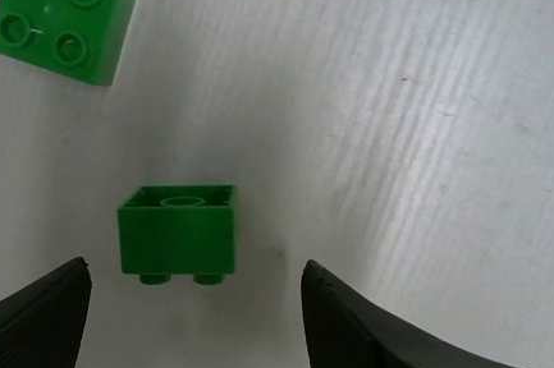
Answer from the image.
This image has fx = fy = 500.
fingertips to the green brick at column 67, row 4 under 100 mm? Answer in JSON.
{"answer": true}

